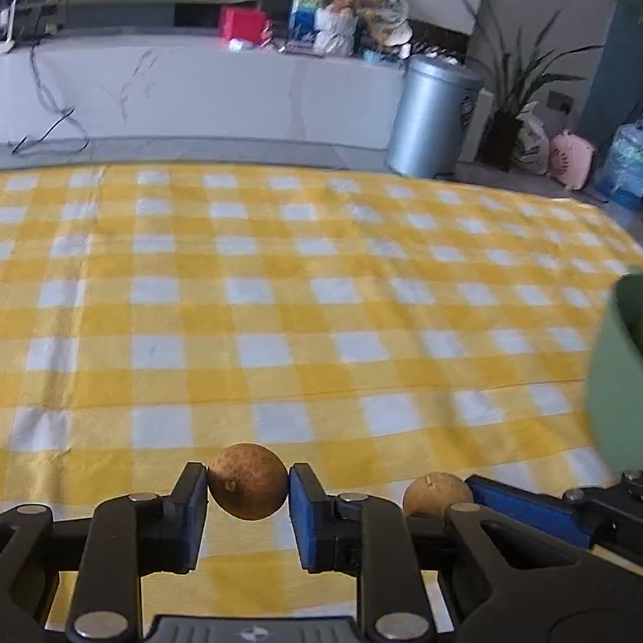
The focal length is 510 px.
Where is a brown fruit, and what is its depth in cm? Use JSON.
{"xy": [249, 479], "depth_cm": 14.9}
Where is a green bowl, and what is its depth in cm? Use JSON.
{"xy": [637, 424], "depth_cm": 22.5}
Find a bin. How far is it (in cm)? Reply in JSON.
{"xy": [435, 110], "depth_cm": 140.4}
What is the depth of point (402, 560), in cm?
7.9
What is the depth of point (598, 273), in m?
0.46
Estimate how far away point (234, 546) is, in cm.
21.7
